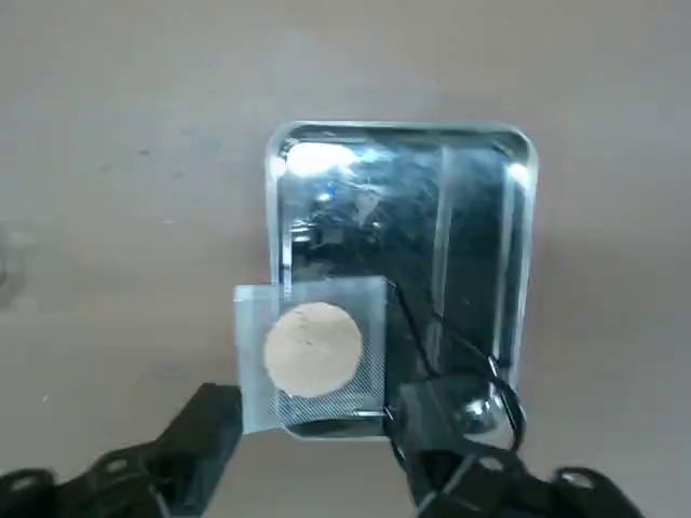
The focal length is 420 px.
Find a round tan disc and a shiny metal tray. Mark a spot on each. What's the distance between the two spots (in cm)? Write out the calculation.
Round tan disc: pixel (313, 348), depth ≈ 34.6 cm
Shiny metal tray: pixel (423, 205), depth ≈ 34.3 cm
Offset in the image plane ≈ 14.8 cm
Depth offset = 34.6 − 34.3 = 0.3 cm
Distance = √(offset in the image plane² + depth offset²) = √(14.8² + 0.3²) = 14.8 cm
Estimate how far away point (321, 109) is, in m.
0.328
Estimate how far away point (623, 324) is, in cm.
36.5
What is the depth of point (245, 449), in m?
0.381
